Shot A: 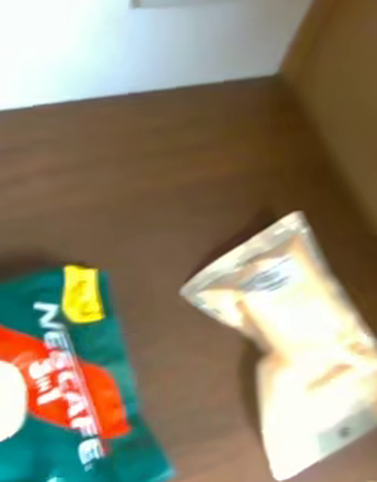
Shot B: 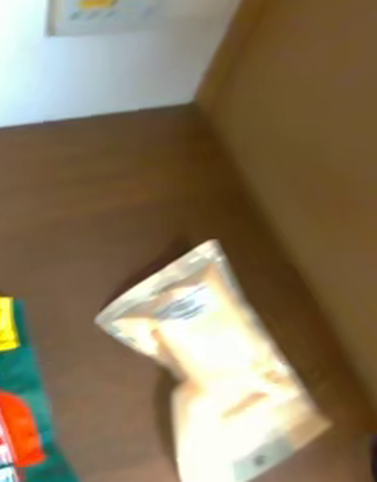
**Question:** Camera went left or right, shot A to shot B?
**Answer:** Right

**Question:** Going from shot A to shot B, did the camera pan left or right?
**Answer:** Right

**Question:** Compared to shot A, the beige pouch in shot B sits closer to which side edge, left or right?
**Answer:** Left

